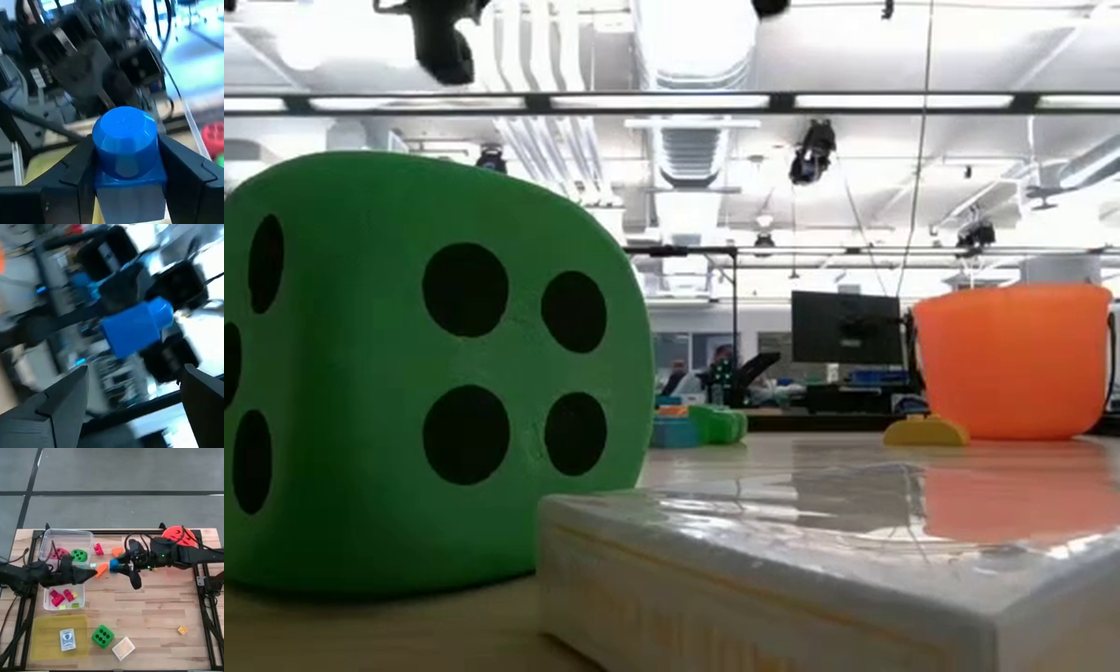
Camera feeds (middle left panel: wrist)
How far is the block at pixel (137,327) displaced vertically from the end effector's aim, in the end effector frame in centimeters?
Around 1.5 cm up, I think.

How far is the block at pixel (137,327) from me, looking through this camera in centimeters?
Approximately 13.7 cm.

